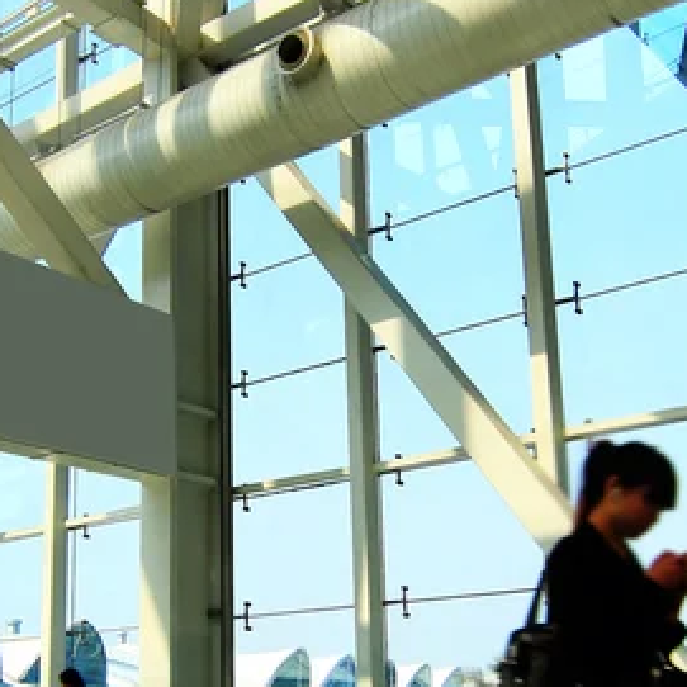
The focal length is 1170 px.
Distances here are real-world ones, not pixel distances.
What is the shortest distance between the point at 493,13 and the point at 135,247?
675 centimetres

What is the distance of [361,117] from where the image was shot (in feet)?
34.7

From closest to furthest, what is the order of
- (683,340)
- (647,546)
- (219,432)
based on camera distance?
(647,546) < (683,340) < (219,432)

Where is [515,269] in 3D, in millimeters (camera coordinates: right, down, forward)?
(1690, -710, 11470)

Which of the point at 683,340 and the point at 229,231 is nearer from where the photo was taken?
the point at 683,340

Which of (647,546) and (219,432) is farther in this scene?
(219,432)

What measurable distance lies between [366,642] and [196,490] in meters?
2.93

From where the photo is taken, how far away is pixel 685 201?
10540mm

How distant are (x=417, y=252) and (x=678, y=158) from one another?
2.93m

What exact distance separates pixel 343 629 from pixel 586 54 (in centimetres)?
627

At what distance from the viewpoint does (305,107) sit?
10693 millimetres

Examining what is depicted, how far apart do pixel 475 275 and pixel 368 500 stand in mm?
2545

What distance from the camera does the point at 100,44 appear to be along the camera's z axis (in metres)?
16.5

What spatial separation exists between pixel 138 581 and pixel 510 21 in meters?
8.03

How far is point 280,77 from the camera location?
10.8 meters

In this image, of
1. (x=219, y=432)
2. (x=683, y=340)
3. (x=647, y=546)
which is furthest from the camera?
(x=219, y=432)

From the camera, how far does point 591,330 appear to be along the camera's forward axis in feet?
35.5

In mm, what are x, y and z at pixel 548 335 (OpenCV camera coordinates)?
(1933, -68, 10963)

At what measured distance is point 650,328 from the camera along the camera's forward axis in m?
10.4

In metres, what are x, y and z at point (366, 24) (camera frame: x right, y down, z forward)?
(0.21, -2.72, 10.37)

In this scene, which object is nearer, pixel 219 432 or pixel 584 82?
pixel 584 82

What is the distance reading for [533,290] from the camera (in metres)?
11.1

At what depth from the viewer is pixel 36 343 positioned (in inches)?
393
